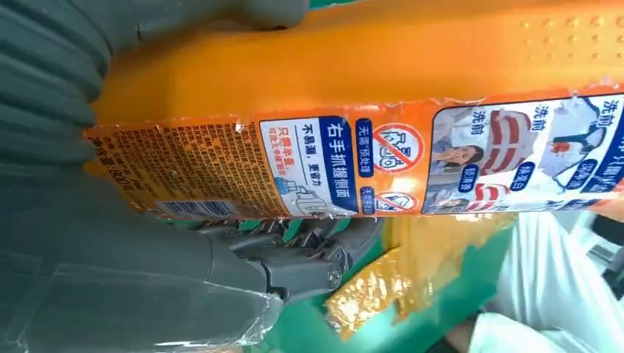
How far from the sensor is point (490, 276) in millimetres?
757

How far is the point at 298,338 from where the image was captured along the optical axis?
400 mm

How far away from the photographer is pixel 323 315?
0.407 m

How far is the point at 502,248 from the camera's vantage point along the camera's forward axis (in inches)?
27.61

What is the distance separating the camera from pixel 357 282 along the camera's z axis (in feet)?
1.306

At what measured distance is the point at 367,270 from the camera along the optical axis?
398 millimetres

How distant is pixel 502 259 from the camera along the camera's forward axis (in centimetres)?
74.9
